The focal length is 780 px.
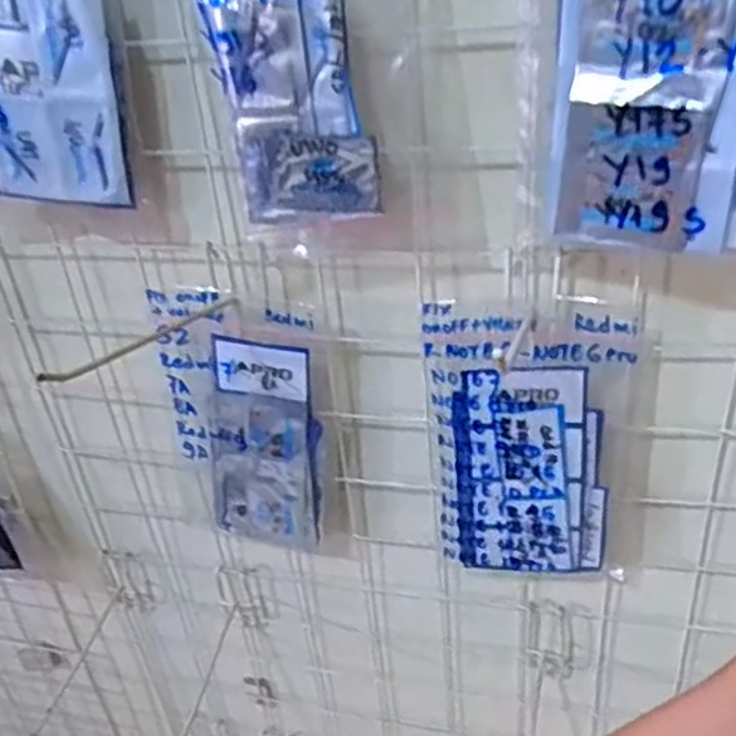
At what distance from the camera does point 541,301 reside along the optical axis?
17.14 inches

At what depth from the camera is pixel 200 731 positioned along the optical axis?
77.2 centimetres

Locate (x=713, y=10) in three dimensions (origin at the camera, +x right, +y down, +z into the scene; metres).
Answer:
(0.141, -0.146, 0.318)

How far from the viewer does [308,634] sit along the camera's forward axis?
668 mm

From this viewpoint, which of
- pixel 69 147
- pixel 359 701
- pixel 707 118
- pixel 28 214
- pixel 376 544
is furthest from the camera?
pixel 359 701

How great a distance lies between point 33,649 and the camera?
758 mm

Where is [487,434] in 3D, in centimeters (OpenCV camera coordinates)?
(7.1, 4.0, 46.9)

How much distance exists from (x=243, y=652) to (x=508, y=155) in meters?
0.501

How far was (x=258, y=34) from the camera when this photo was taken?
0.374 m

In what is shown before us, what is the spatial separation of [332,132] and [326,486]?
24.6cm

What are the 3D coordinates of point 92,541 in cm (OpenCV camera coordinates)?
(-23.3, 14.6, 65.2)

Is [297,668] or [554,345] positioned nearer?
[554,345]

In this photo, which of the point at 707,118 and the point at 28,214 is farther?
the point at 28,214

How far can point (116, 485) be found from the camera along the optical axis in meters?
0.609

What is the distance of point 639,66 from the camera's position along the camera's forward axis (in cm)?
33.6

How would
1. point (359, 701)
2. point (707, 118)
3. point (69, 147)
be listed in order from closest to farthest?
point (707, 118), point (69, 147), point (359, 701)

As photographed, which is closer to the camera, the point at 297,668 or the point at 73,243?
the point at 73,243

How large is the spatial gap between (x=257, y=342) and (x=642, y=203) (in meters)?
0.238

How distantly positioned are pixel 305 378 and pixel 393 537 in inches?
6.39

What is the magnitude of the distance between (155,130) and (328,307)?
14.4 centimetres

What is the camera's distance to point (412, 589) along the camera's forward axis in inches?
24.01

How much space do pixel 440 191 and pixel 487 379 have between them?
11.0cm

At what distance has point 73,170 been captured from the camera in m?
0.437
